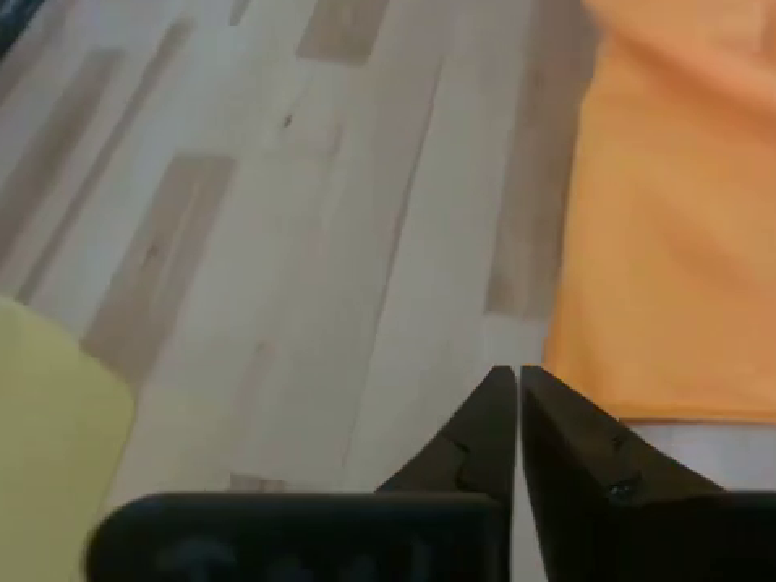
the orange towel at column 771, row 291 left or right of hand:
right
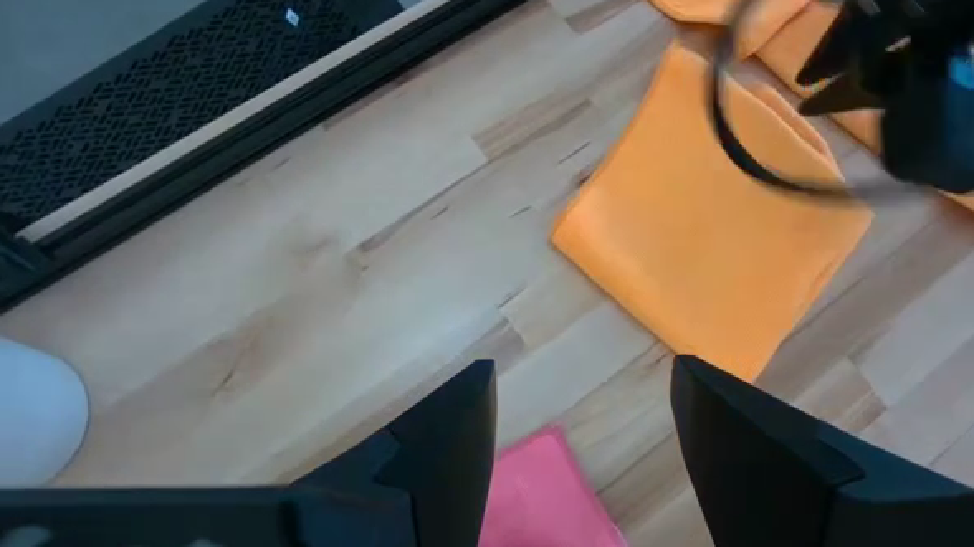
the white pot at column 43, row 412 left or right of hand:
left
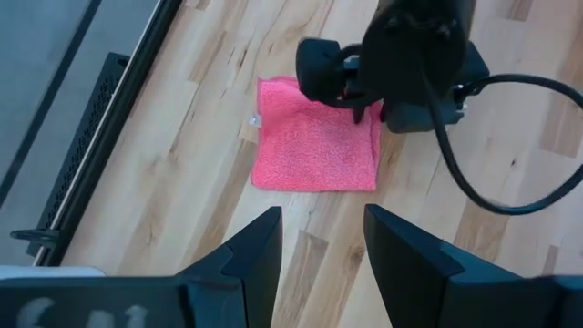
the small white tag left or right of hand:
left
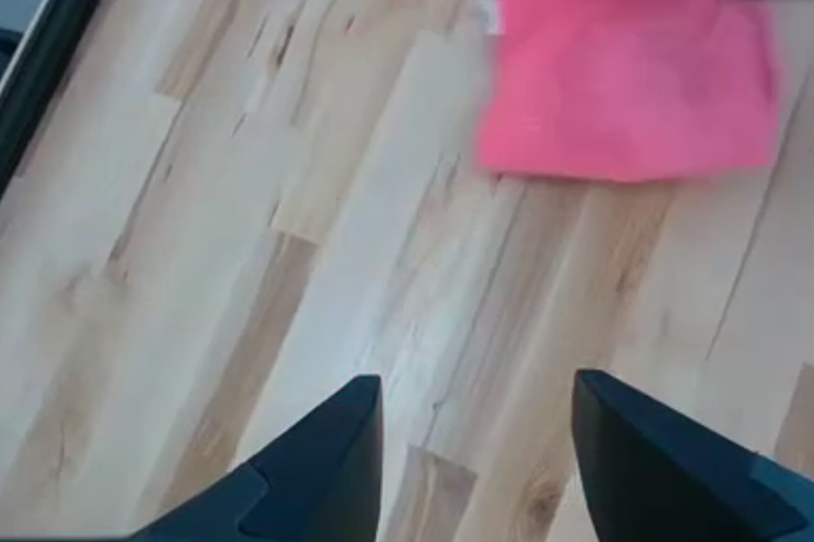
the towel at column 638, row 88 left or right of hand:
right
